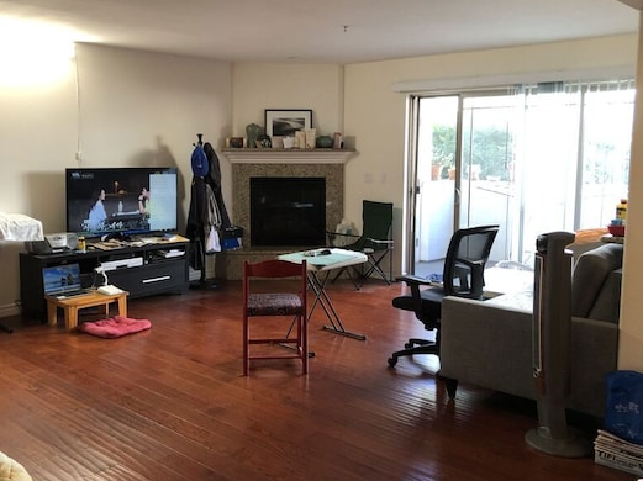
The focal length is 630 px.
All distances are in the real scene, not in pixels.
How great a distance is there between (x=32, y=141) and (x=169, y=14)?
1954mm

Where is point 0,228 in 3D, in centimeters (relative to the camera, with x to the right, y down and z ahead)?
(-251, -9, 484)

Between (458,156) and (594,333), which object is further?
(458,156)

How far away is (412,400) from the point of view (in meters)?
3.77

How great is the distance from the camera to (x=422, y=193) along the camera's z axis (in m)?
7.37

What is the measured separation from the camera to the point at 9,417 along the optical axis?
346 cm

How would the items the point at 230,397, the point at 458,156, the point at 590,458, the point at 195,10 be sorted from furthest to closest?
the point at 458,156 > the point at 195,10 > the point at 230,397 > the point at 590,458

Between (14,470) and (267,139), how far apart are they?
16.4 feet

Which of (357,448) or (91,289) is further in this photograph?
(91,289)

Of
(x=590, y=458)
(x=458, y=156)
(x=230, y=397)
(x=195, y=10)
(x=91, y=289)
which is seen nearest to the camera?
(x=590, y=458)

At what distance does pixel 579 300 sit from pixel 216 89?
498cm

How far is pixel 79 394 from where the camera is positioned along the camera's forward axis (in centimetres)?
381

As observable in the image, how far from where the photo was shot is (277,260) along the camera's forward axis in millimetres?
4246

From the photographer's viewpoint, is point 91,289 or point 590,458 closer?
point 590,458

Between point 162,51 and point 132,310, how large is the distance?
2.64 m

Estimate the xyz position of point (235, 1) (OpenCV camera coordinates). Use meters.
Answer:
(-0.59, -1.63, 4.24)

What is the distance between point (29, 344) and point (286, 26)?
3222 millimetres

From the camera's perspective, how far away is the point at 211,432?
3303 millimetres

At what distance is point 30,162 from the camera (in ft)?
18.4

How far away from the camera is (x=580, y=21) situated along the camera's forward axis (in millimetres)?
4951

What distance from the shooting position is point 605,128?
5.71 metres

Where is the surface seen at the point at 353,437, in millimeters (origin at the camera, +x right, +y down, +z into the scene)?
(165, 1018, 3268)

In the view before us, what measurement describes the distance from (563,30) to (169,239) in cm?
410
